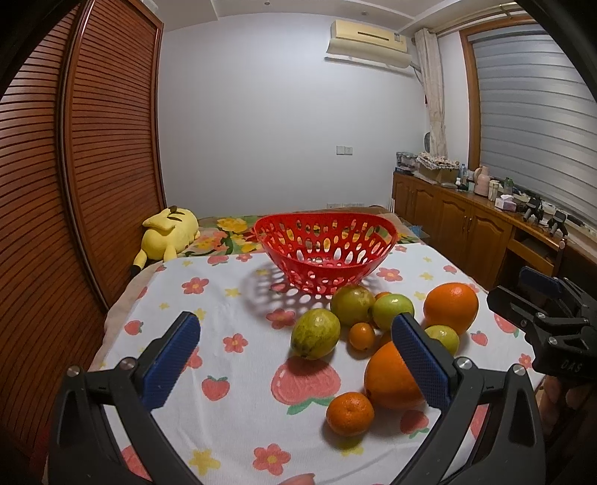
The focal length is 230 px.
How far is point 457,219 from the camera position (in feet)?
4.556

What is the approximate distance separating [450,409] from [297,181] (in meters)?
2.250

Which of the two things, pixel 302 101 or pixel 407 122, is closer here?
pixel 302 101

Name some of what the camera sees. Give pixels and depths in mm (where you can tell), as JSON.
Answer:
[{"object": "brown slatted wardrobe", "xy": [75, 187]}, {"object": "empty red perforated basket", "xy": [324, 251], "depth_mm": 490}, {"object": "flowered tablecloth", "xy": [239, 366], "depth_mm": 247}, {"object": "yellow plush toy", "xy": [169, 231], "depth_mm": 924}, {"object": "wooden sideboard", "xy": [466, 231], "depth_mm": 1305}]

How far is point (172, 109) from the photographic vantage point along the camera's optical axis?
5.444 ft

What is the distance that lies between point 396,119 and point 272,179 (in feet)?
4.859

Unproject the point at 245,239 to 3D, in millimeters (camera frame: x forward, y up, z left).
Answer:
(1259, 44, 282)

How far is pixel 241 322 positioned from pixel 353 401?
20.1 cm

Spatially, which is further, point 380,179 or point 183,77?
point 380,179

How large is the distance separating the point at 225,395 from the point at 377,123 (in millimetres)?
2465

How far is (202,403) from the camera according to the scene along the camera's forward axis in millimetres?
193

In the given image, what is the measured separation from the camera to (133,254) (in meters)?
0.837

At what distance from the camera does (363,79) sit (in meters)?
1.767

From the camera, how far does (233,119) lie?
1.822m

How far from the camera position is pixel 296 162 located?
2.098 m

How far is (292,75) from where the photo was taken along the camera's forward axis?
66.86 inches

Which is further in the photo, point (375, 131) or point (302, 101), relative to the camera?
point (375, 131)

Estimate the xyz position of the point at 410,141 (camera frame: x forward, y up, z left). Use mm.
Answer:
(2107, 1164, -1257)
